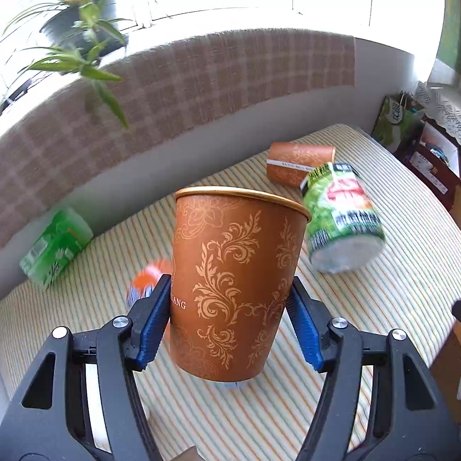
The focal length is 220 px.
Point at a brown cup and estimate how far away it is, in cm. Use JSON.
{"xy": [234, 284], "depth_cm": 8.1}
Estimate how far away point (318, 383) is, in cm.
16.8
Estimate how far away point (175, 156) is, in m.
0.304
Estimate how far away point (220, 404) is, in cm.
16.6
